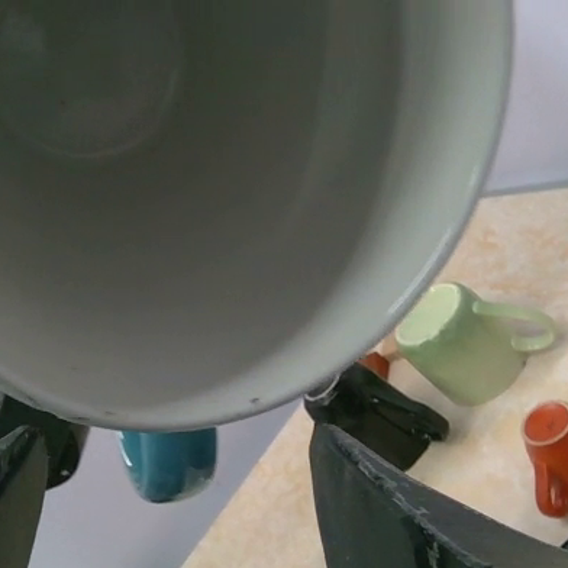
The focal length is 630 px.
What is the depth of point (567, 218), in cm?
64.0
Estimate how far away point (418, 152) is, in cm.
9.5
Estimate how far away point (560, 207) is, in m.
0.662
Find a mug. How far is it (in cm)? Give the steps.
Position in the image: (464, 348)
Opposite edges: (430, 382), (503, 303)
Size in the image = √((503 - 430)² + (382 - 303)²) = 108 px
True size ≈ 9.4 cm
Distance = focal length × true size / size in the image = 630 × 9.4 / 108 = 54.8 cm
